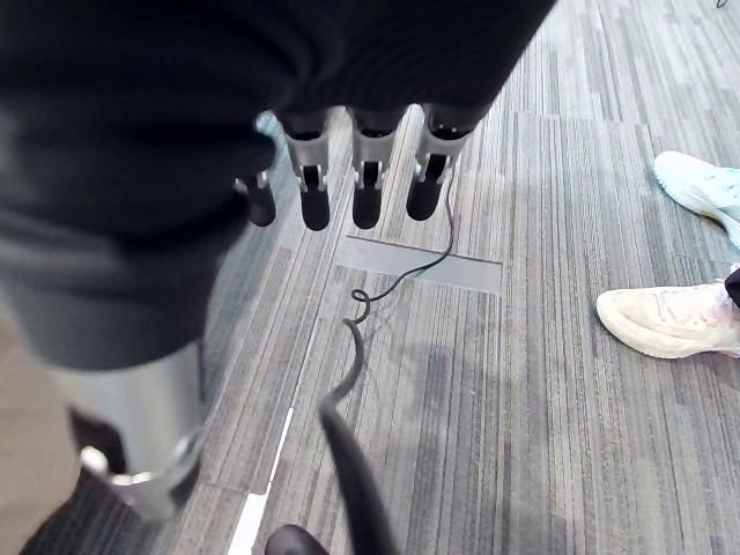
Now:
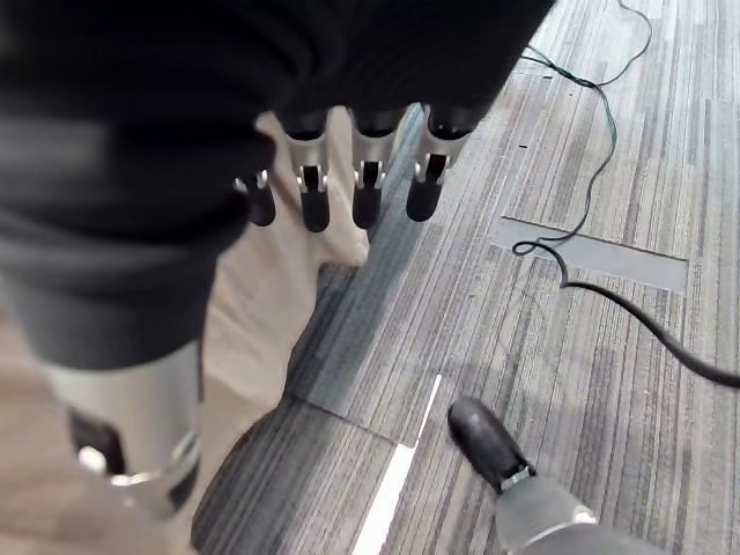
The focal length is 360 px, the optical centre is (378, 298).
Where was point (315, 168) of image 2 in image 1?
on the gripper
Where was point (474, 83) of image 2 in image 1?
on the gripper
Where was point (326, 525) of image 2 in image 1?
out of view
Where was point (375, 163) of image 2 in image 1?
on the gripper
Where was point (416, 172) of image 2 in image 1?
on the gripper
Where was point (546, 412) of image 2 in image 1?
on the gripper
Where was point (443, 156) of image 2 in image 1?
on the gripper
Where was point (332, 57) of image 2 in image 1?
on the gripper
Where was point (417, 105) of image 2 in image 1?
on the gripper
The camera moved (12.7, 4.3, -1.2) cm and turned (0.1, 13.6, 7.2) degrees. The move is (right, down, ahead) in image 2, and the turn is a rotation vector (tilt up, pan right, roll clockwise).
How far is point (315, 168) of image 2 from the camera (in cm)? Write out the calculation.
Match in image 1: it moves with the camera, so can't triangulate
Estimated depth ≈ 15.0 cm
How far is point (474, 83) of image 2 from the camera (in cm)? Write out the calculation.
Match in image 1: it moves with the camera, so can't triangulate
Estimated depth ≈ 5.7 cm
